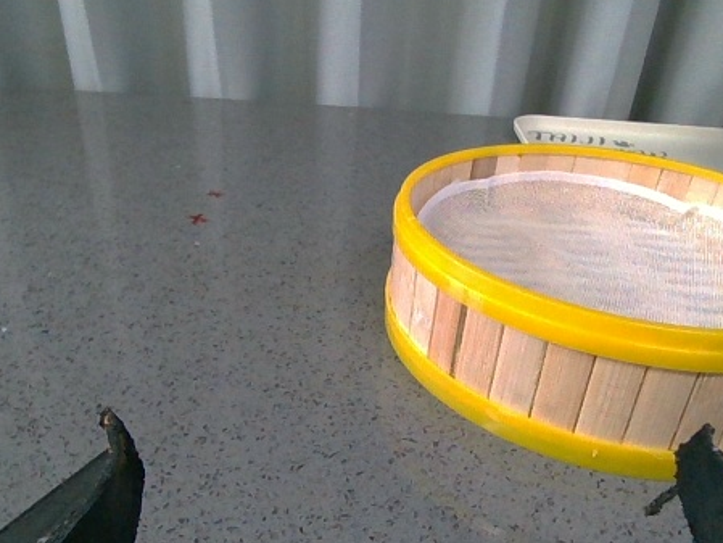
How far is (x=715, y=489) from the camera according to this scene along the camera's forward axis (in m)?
0.09

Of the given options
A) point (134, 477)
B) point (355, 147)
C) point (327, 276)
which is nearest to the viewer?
point (134, 477)

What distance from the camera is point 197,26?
0.71 meters

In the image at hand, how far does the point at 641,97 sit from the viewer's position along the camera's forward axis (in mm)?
756

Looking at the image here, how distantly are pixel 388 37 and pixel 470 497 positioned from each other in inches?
23.29

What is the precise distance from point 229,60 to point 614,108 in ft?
1.40

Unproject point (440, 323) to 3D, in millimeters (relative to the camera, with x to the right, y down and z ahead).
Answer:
(32, 22, 266)

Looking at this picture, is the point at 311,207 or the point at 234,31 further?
the point at 234,31

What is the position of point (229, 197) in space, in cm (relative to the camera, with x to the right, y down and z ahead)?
(-9.8, -5.4, 48.2)

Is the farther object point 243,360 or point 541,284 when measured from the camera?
point 541,284

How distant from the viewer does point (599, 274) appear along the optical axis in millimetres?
336

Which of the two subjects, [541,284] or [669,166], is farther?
[669,166]

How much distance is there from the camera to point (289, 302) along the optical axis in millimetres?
348

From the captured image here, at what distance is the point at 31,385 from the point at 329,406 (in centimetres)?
13.0

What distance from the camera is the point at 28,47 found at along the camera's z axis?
748 mm

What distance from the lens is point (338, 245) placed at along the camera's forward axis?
1.365ft

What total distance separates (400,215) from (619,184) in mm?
181

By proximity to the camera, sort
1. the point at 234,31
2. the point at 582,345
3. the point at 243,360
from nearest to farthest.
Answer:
the point at 582,345, the point at 243,360, the point at 234,31

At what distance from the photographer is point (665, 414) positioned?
0.23 meters

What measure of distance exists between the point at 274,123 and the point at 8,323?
421mm

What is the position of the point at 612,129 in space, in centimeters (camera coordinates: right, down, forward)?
(26.9, -15.1, 70.7)

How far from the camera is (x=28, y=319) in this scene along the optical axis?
318 millimetres

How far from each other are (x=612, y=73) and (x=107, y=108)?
0.55 m
